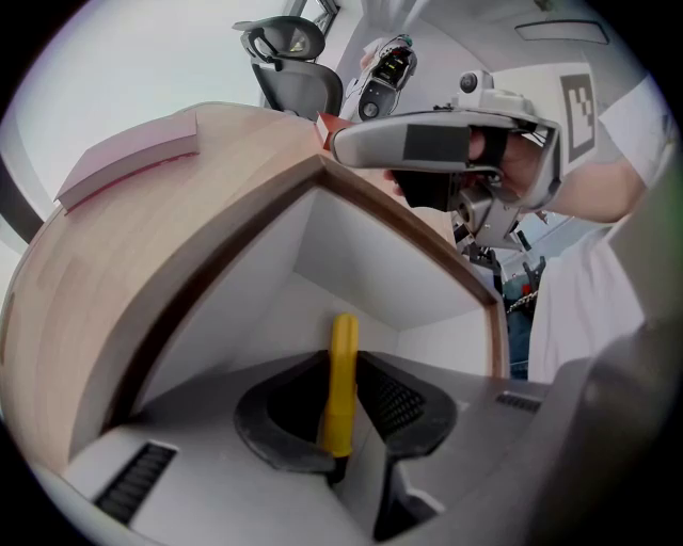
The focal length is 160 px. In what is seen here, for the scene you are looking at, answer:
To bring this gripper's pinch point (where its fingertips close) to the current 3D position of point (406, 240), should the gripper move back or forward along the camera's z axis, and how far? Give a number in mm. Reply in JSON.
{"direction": "back", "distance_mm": 41}

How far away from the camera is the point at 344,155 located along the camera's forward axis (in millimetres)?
86

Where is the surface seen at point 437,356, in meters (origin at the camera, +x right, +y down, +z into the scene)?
(0.071, 0.062, 0.101)

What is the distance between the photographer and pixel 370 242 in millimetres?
77

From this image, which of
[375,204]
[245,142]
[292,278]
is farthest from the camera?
[245,142]

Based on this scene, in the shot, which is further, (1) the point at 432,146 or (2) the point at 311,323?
(2) the point at 311,323

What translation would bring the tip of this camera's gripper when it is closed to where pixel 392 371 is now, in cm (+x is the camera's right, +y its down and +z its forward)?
(1.8, -0.5, -4.0)

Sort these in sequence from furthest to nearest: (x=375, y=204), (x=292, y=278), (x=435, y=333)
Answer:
(x=292, y=278), (x=435, y=333), (x=375, y=204)

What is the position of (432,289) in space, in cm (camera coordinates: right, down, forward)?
(5.3, 0.9, 8.4)

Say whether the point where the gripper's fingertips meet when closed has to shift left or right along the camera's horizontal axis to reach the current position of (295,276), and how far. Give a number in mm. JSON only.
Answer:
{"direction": "left", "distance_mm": 45}

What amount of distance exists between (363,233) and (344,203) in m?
0.02

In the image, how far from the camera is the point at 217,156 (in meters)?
0.16

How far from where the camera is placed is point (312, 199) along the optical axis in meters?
0.07

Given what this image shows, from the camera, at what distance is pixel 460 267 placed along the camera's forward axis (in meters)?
0.07

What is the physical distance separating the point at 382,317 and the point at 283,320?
8.1cm

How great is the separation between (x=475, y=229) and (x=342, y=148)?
12.0 cm

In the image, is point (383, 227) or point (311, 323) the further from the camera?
point (311, 323)

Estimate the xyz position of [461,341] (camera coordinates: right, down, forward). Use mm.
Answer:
(73, 42, 80)

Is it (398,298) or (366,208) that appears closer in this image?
(366,208)

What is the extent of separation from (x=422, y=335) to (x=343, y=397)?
0.07m

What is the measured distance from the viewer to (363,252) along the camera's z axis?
0.09 m

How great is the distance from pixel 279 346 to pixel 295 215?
89mm

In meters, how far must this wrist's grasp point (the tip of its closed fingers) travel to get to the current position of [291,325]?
0.05

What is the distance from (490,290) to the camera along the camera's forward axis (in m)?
0.07

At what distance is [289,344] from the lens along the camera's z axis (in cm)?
10.7

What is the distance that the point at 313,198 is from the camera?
0.223ft

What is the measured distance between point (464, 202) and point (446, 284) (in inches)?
3.33
